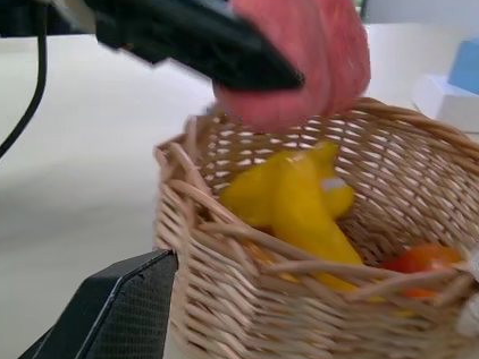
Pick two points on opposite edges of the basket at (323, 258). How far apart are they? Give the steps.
Actual size ≈ 13.4 cm
Edges: (156, 213), (466, 297)
Apparent size = √((466 - 156)² + (297 - 213)²) = 321 px
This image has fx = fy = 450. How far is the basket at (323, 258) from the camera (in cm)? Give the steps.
Depth = focal length · actual size / apparent size = 450 · 13.4 / 321 = 18.8 cm
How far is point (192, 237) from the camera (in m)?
0.176
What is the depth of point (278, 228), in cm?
25.5
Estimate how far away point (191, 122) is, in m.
0.233
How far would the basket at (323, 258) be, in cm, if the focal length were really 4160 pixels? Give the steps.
Depth = focal length · actual size / apparent size = 4160 · 13.4 / 321 = 173.7 cm
